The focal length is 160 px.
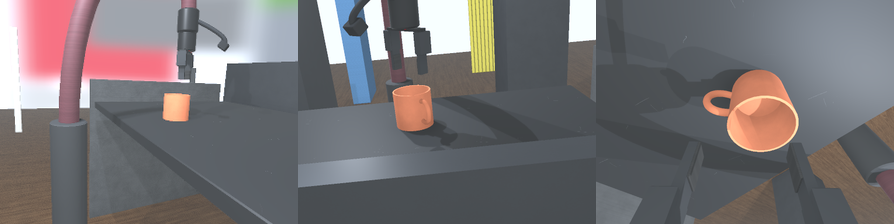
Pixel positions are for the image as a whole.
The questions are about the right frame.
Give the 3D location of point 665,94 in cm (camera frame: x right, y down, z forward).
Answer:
(-13.4, -2.9, 26.4)

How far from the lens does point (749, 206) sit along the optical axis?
6.056ft

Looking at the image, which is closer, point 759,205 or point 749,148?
point 749,148

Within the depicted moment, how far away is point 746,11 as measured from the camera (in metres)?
0.199

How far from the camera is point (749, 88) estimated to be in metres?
0.192

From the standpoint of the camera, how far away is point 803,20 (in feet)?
0.672

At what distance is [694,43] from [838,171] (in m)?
1.715

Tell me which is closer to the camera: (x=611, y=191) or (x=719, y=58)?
(x=719, y=58)

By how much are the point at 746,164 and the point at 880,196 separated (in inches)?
85.01

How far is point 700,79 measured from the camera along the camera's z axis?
24.9 cm

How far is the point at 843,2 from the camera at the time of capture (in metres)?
0.194

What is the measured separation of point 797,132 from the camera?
31.1cm

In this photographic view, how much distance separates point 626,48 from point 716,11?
0.140 metres

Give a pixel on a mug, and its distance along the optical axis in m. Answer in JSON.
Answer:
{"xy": [758, 114], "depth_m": 0.283}

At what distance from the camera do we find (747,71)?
24.2 centimetres

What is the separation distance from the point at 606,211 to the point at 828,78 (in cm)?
62.8

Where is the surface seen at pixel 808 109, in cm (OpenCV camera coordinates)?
(11.3, -0.5, 28.0)

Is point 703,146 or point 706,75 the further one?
point 703,146
